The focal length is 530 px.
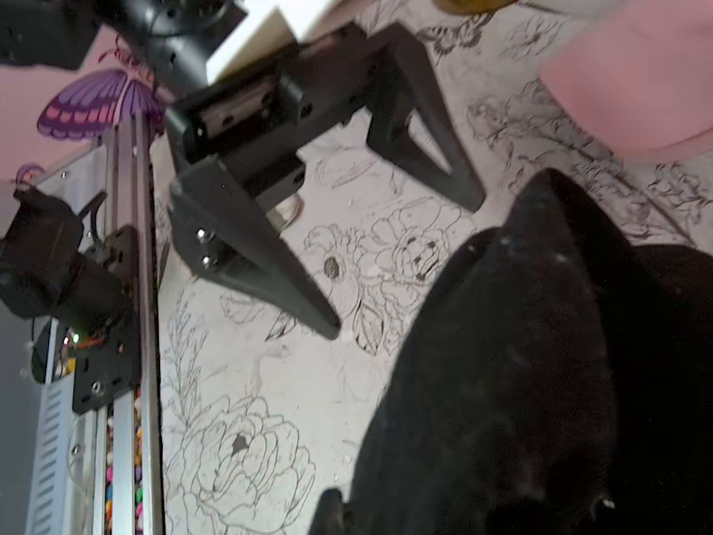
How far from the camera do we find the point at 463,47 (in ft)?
1.77

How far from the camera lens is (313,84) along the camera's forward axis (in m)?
0.22

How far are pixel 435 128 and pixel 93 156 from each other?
655 millimetres

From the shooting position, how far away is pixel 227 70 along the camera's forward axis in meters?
0.21

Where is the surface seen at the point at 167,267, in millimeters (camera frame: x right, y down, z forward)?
(-202, -2, 566)

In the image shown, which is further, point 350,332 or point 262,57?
point 350,332

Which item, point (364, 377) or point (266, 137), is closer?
point (266, 137)

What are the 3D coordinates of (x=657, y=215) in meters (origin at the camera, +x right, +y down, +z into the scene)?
(0.217, -0.036, 0.377)

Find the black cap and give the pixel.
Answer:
(555,409)

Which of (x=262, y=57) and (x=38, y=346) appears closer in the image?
(x=262, y=57)

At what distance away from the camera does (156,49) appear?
0.24m

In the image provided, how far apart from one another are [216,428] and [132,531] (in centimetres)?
9.4

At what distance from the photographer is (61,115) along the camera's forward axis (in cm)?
72.6

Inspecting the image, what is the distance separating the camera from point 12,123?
0.71m

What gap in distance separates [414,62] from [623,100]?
22.5cm

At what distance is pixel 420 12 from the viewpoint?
59.7 centimetres

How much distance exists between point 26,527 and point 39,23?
1.367 ft

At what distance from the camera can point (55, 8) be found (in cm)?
23.1
